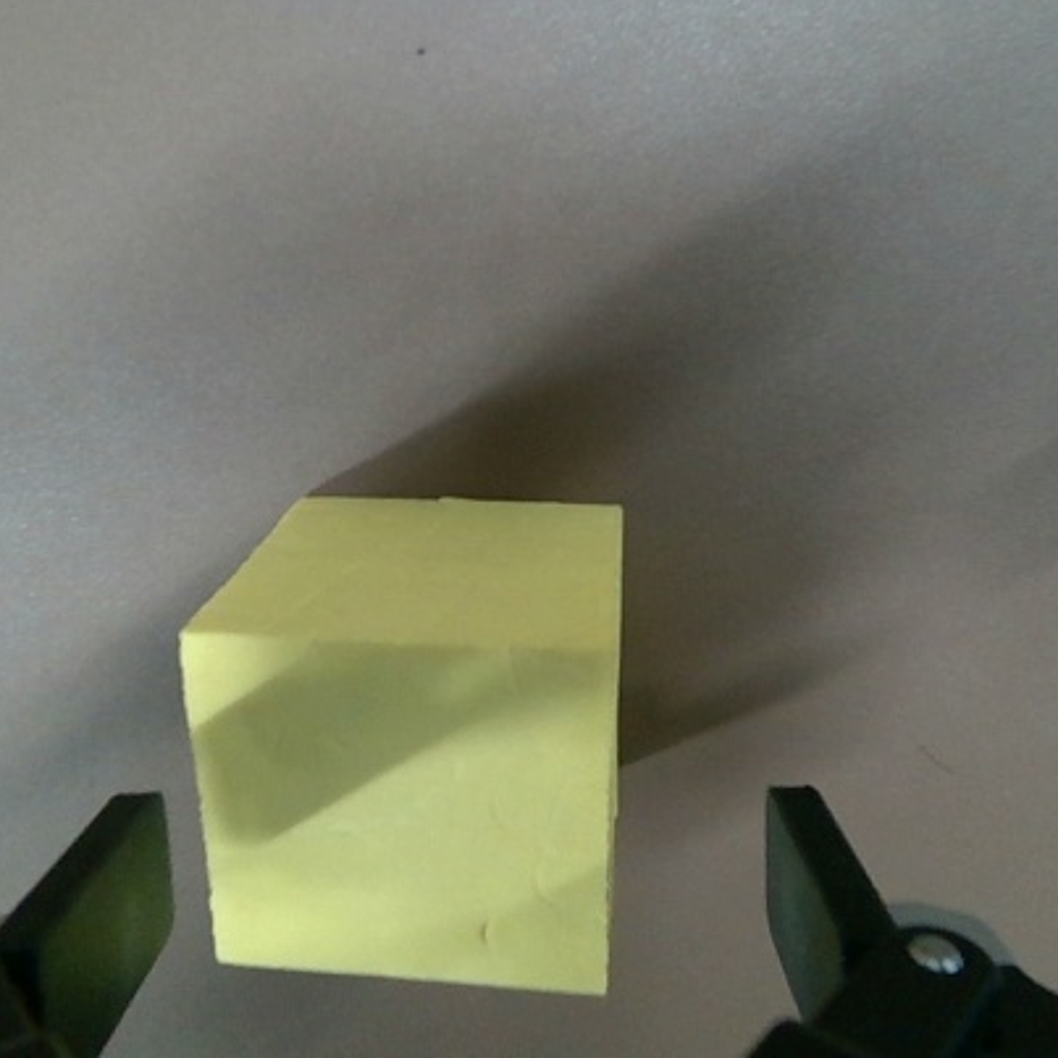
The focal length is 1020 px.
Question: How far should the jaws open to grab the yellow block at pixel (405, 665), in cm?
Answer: approx. 6.3 centimeters

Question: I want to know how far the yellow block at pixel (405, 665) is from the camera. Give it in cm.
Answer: approx. 14.6 centimeters

